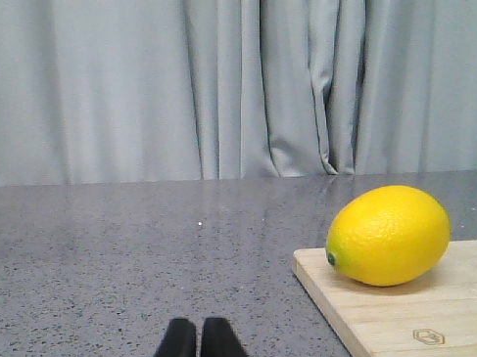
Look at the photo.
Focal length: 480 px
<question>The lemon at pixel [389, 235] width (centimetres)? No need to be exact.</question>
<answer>~8 centimetres</answer>
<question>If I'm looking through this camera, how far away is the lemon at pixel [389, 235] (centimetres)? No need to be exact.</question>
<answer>~31 centimetres</answer>
